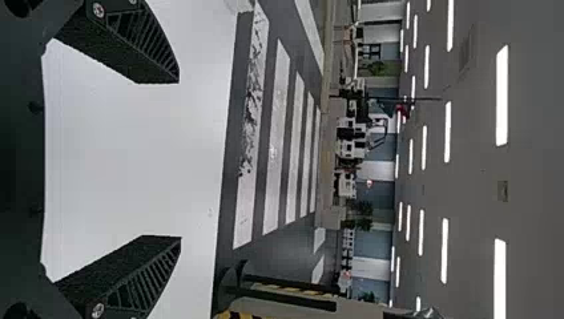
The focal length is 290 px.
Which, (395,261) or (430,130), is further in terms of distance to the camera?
(395,261)

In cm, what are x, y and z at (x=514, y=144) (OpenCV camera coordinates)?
(261.8, -16.2, 329.4)

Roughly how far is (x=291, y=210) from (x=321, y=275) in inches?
167.76

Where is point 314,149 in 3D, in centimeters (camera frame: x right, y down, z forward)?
(58.0, -18.1, 599.8)

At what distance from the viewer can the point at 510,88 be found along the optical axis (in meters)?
3.465

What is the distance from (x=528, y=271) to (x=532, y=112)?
64.04 inches

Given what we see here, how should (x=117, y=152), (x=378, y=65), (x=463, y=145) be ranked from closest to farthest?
(x=117, y=152)
(x=463, y=145)
(x=378, y=65)

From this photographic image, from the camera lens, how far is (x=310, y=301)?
2.089 m

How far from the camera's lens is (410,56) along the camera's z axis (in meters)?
11.146

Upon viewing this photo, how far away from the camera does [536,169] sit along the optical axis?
284.2 cm

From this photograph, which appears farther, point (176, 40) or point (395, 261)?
point (395, 261)

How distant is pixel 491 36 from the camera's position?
13.437 feet

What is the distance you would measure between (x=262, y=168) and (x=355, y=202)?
11.563m

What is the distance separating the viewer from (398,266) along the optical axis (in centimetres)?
1139.0

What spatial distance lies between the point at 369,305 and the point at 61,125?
2884 millimetres

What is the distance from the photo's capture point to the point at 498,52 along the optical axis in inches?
152.08

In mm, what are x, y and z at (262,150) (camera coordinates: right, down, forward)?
(-247, -77, 3007)

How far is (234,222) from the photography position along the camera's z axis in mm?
2444

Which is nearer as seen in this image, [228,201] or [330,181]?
[228,201]

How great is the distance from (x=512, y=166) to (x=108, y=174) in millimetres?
4072

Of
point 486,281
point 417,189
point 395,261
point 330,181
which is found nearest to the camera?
point 486,281

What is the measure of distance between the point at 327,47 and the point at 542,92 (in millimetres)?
4431

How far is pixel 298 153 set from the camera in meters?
4.566
